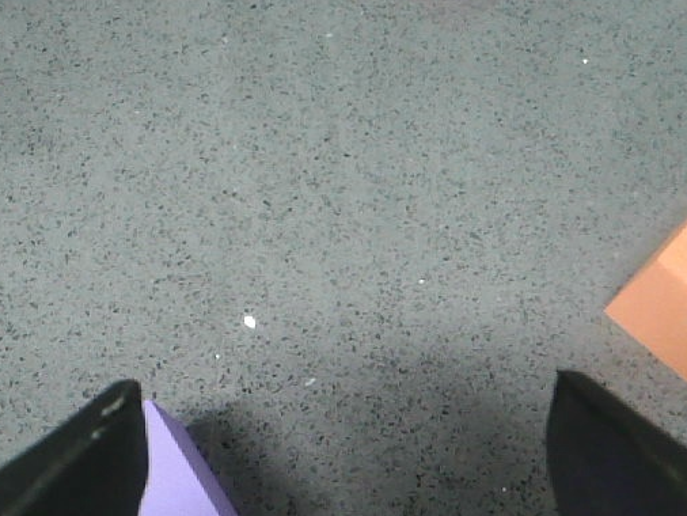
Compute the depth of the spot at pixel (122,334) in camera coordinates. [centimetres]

approximately 30.9 cm

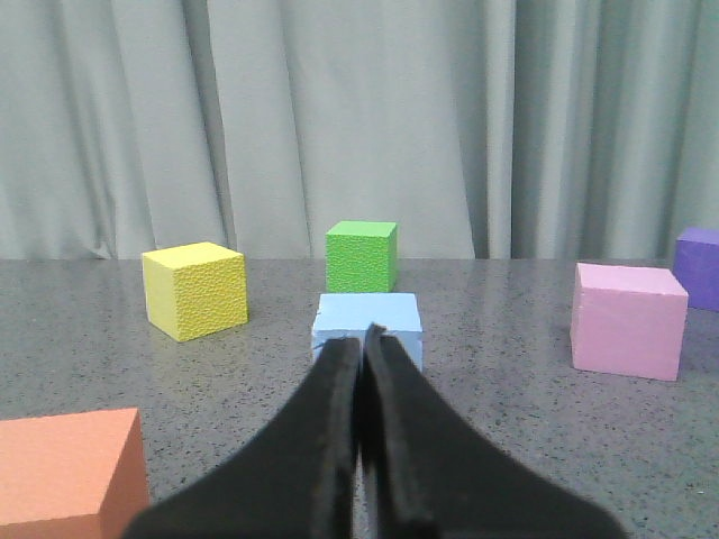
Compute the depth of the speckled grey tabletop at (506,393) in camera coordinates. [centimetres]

approximately 34.7 cm

